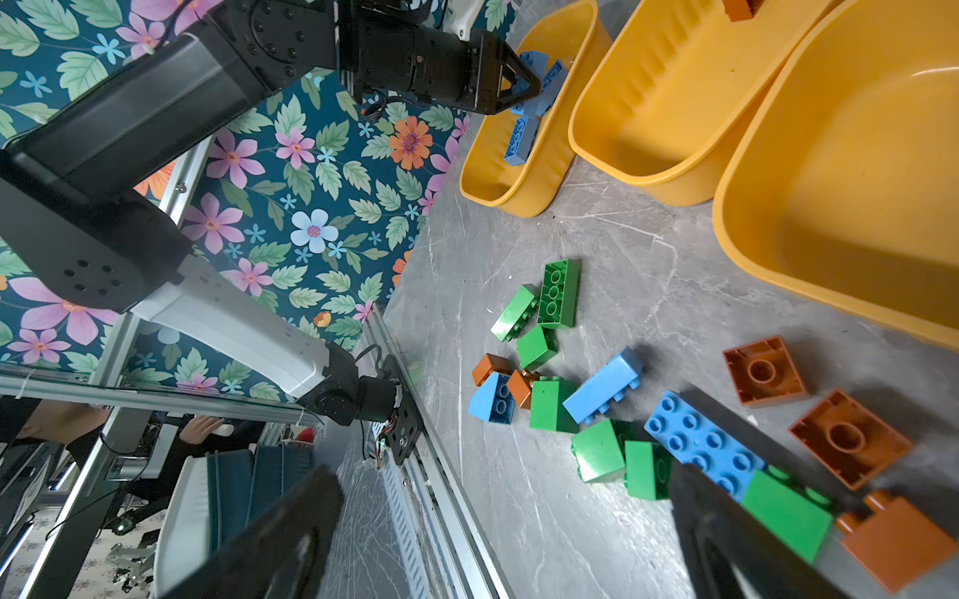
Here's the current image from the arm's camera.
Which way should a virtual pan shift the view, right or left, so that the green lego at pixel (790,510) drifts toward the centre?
right
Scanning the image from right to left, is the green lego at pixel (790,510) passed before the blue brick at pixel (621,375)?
yes
